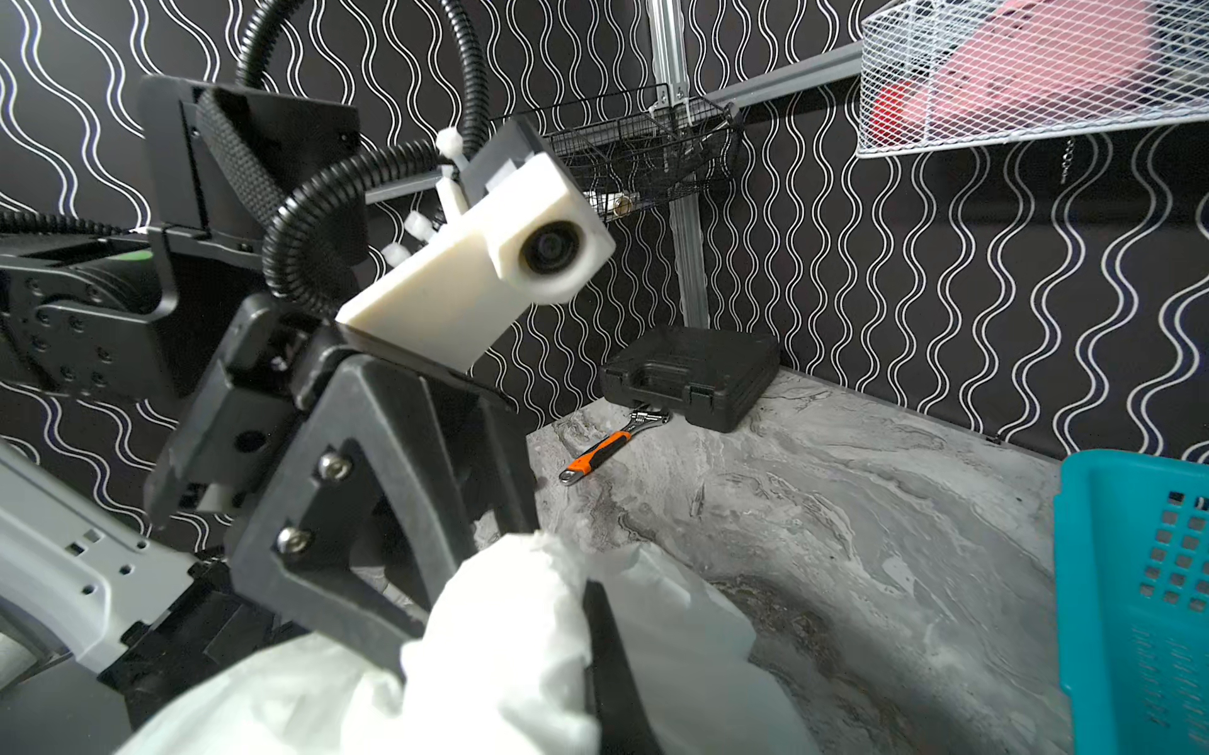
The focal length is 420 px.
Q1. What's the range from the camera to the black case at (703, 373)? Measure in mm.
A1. 626mm

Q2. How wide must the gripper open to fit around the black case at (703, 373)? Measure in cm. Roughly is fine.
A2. 26cm

